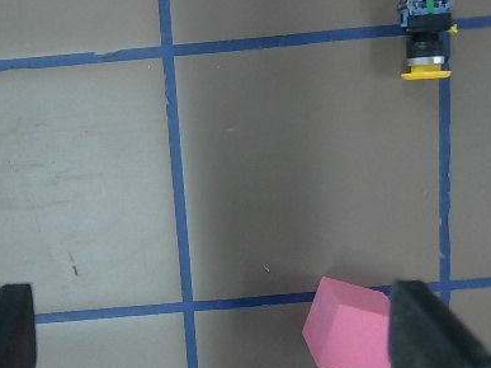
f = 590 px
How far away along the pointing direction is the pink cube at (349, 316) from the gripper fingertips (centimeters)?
30.4 centimeters

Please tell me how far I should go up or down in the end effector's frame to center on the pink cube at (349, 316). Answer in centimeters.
down 16.4 centimeters

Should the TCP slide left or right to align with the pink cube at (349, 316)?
right

